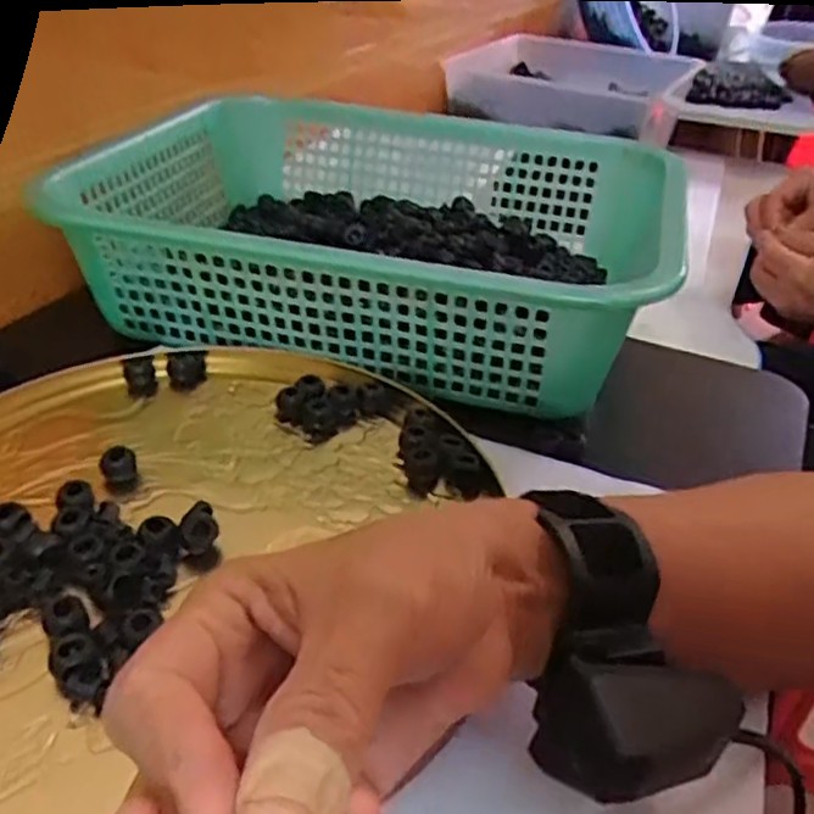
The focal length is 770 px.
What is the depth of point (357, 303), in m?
0.502
